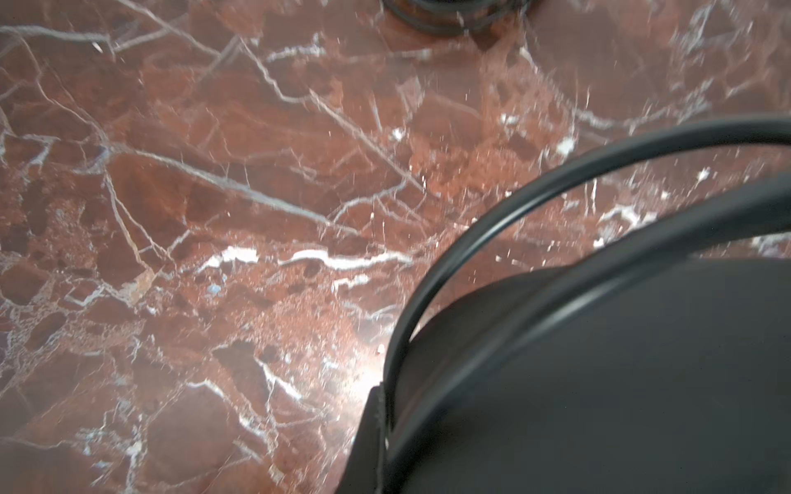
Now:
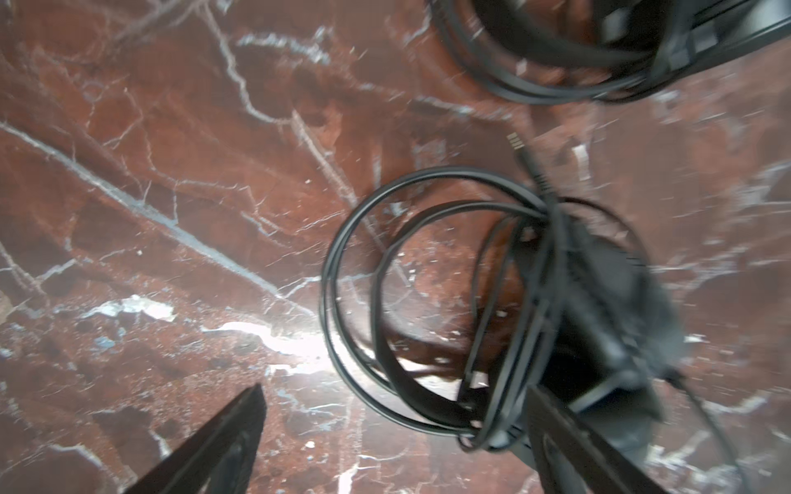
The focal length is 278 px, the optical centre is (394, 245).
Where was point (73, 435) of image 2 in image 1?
[201, 372]
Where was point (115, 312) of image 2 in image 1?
[218, 263]
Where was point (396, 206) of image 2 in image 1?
[396, 132]
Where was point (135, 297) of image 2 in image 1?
[230, 248]
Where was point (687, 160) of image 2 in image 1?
[618, 30]
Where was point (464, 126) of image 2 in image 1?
[429, 62]
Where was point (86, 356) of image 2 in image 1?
[203, 302]
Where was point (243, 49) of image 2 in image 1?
[272, 63]
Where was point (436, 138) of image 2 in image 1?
[411, 76]
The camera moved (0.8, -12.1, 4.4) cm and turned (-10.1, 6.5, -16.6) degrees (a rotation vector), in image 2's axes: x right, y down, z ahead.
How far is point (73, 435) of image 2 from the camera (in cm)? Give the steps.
Same point in image 1: (201, 372)
Lens distortion: small, but non-square pixels can throw off triangulation
Estimated depth ≈ 19.7 cm
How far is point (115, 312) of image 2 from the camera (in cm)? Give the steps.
Same point in image 1: (218, 263)
Lens distortion: small
With the camera's turn undone = (218, 263) rotated by (10.1, -6.5, 16.6) degrees = (176, 152)
Shift in y = 152 - 312 = -160 px
Pixels from centre = 152 - 245 = -93 px
Depth = (focal length * move down - pixels from centre * move ahead) / shift = (278 * (-12.1) - (-93) * 4.4) / (-160) = (-3363.8 - (-409.2)) / (-160) = -2954.6 / (-160) = 18.5 cm
